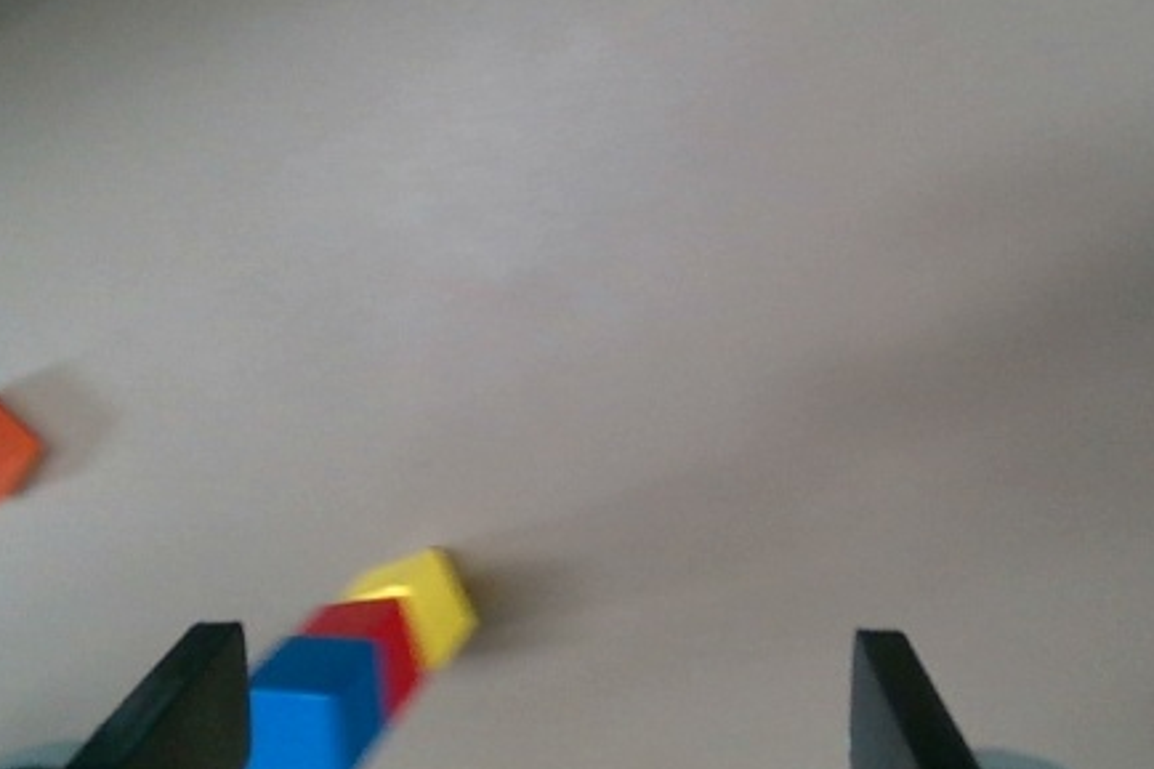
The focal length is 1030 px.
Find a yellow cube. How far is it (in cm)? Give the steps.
Location: (424, 581)
Opposite edges: (383, 566), (466, 638)
Size in pixels = sqrt((466 - 383)**2 + (638 - 566)**2) = 110 px
True size ~ 6.2 cm
Distance from the camera = focal length * true size / size in pixels = 1030 * 6.2 / 110 = 58.1 cm
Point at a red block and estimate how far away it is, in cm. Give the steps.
Location: (360, 621)
Opposite edges: (336, 605), (418, 681)
Size in pixels = sqrt((418 - 336)**2 + (681 - 605)**2) = 112 px
True size ~ 5.8 cm
Distance from the camera = focal length * true size / size in pixels = 1030 * 5.8 / 112 = 53.3 cm
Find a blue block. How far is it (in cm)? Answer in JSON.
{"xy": [317, 714], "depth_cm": 42.8}
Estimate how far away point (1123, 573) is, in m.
0.502
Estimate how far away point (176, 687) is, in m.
0.126
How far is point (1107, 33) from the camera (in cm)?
46.3
